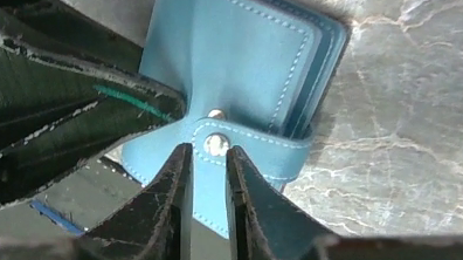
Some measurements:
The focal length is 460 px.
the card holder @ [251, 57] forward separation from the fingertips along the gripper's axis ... 4.1 cm
